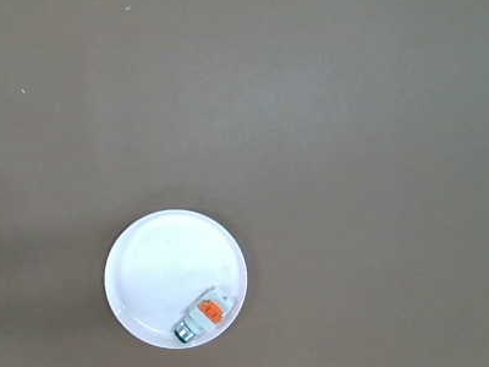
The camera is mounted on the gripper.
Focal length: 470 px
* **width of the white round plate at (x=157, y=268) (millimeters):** 183
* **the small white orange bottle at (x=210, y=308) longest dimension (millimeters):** 79
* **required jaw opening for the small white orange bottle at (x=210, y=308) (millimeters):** 39
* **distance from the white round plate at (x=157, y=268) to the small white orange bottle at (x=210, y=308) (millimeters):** 87
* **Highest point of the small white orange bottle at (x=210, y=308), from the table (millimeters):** 29
